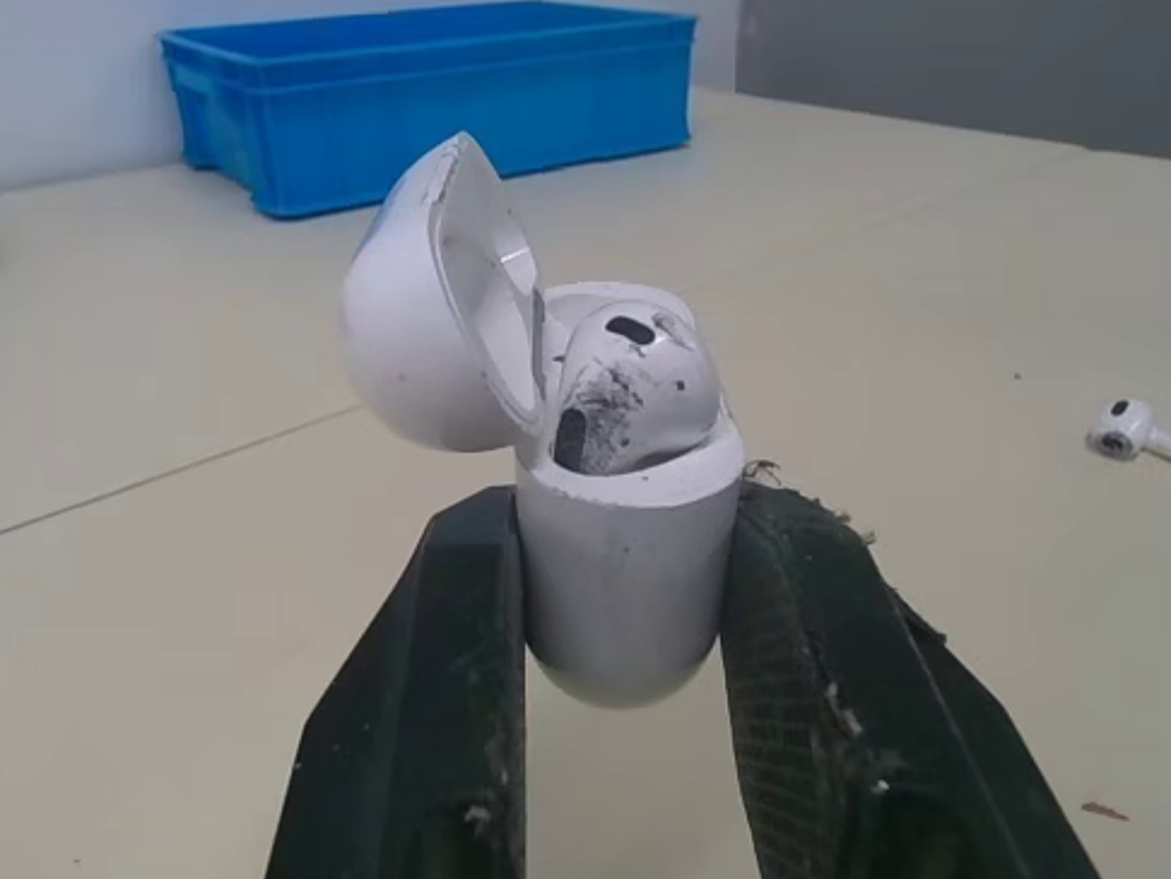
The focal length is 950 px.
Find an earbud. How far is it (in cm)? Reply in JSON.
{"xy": [642, 400], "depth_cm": 7.7}
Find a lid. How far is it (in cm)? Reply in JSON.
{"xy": [442, 304], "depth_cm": 6.8}
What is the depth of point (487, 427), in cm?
7.3
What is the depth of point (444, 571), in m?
0.073
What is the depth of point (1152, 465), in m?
0.261
